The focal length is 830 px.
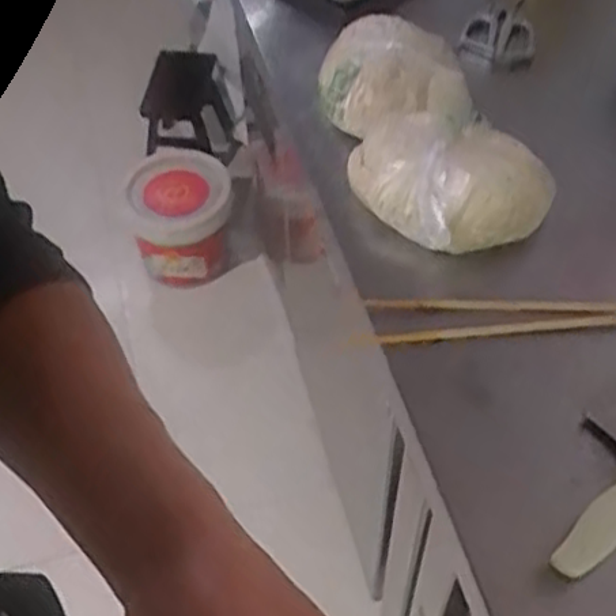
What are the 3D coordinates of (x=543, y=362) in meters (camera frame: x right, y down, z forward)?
(0.202, 0.047, 0.706)

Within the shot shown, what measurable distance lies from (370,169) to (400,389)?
219mm

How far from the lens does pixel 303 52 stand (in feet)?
3.073

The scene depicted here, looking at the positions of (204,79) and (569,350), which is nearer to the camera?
(569,350)

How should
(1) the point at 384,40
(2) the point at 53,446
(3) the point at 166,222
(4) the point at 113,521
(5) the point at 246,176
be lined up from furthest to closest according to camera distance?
(5) the point at 246,176 → (3) the point at 166,222 → (1) the point at 384,40 → (2) the point at 53,446 → (4) the point at 113,521

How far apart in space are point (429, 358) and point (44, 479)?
0.395 meters

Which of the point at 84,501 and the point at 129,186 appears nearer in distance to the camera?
the point at 84,501

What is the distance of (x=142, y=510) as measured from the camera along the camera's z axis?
0.346 m

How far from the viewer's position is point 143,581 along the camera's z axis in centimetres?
32.5

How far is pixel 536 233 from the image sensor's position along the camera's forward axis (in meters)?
0.749

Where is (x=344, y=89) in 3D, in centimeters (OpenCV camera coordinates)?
(3.8, -22.6, 84.5)

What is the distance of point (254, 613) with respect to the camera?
0.945ft

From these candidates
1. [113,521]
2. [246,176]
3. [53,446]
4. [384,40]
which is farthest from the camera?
[246,176]

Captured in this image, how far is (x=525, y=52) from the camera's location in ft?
2.808

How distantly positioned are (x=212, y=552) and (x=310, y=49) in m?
0.731

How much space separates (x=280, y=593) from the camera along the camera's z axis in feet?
1.000

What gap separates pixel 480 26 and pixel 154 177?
2.912 ft

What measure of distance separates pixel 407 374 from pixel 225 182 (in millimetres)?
1028

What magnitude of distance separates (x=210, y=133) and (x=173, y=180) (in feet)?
1.069

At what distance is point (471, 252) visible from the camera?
778 mm

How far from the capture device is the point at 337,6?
0.991 m

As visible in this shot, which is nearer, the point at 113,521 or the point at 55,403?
the point at 113,521

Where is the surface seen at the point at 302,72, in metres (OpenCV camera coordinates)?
(-0.006, -0.265, 0.924)
